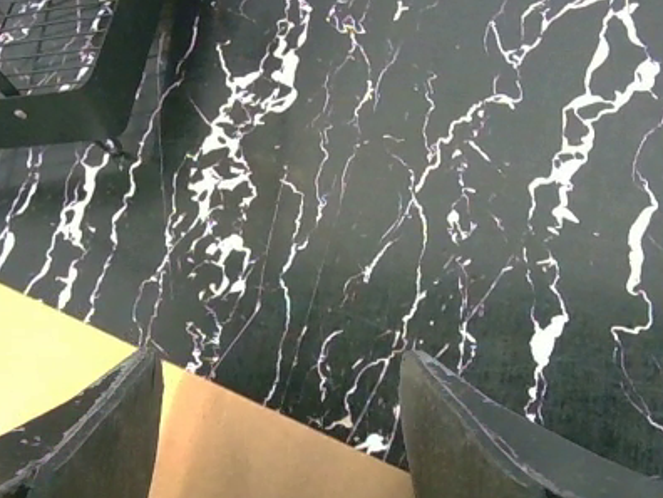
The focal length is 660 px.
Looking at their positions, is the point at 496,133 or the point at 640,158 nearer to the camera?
the point at 640,158

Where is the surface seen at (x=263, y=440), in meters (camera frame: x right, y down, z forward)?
(-0.016, 0.046, 0.154)

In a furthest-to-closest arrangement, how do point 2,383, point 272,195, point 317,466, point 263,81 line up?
point 263,81 > point 272,195 > point 2,383 > point 317,466

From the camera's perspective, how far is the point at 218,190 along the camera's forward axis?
427 millimetres

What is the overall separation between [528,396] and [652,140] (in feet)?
0.502

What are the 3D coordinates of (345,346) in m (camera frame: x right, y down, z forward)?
(0.007, 0.053, 0.355)

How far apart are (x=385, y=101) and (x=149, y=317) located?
200mm

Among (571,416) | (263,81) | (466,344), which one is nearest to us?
(571,416)

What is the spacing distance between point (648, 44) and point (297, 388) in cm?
27.5

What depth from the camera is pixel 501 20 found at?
0.421m

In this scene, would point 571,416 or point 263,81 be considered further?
point 263,81

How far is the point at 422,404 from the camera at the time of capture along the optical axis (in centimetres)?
12.7

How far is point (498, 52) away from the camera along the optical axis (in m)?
0.411

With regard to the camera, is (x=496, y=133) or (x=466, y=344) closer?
(x=466, y=344)

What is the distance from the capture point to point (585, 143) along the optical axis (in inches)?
14.50

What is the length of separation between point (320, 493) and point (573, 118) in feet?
0.977

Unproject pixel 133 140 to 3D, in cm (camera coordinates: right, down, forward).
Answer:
(-14.4, -7.9, 47.0)

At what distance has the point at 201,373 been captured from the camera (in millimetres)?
374

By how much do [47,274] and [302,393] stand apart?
209 mm

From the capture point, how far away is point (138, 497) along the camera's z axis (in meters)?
0.121

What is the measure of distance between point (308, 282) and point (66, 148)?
23.7cm

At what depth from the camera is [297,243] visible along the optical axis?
0.392 metres

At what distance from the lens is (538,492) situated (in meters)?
0.072
